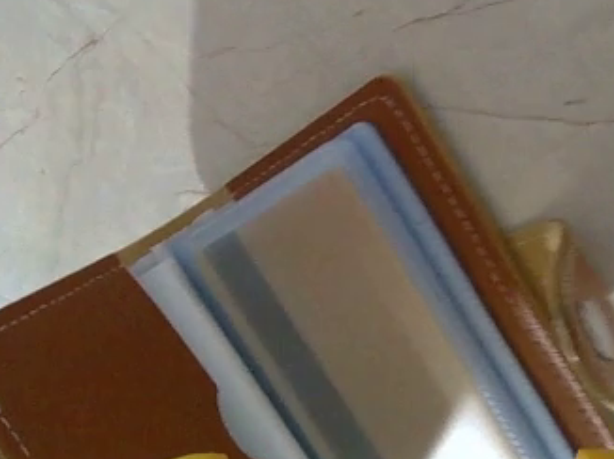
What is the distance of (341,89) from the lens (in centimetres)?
15.9

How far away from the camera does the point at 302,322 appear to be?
0.174 meters

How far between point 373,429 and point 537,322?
51 mm

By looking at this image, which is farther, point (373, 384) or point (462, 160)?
point (373, 384)

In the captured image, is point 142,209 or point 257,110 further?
point 142,209

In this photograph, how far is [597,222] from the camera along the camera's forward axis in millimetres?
138

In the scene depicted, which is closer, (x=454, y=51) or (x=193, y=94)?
(x=454, y=51)

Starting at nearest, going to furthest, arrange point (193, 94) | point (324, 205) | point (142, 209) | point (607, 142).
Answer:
point (607, 142)
point (324, 205)
point (193, 94)
point (142, 209)

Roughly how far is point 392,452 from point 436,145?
0.076 m

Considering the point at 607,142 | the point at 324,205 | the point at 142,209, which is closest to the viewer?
the point at 607,142

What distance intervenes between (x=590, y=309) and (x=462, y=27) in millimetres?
62

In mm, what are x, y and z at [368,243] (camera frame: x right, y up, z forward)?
(14, -3, 161)

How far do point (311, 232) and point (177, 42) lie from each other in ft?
0.188

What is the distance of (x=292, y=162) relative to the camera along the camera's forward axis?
166 millimetres

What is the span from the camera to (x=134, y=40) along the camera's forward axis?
18.8 centimetres

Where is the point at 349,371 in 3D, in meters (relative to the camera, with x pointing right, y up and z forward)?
(0.010, -0.033, 0.174)

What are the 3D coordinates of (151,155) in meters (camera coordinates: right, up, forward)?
(-0.040, 0.020, 0.200)

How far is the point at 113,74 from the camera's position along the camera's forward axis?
197 mm

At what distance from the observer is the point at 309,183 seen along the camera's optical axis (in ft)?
0.534

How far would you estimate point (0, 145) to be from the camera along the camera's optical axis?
23.8cm

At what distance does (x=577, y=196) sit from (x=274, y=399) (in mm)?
90

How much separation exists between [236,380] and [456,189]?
7.3 centimetres

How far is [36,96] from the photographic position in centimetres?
21.7
